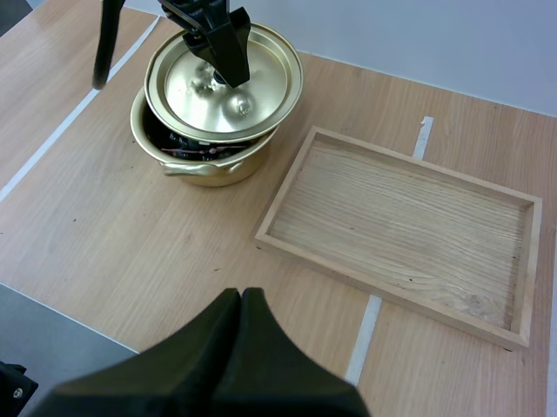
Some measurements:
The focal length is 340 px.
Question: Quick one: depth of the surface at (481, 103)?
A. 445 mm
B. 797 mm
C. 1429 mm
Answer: A

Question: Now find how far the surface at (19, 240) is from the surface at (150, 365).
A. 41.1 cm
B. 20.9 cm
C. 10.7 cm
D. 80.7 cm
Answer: A

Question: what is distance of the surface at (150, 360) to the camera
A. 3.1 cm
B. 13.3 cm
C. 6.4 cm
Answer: C

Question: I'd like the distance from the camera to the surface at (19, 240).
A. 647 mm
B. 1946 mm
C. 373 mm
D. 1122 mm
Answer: C

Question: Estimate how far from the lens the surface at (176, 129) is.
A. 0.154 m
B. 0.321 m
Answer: B

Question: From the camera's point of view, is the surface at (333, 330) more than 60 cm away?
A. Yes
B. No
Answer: B

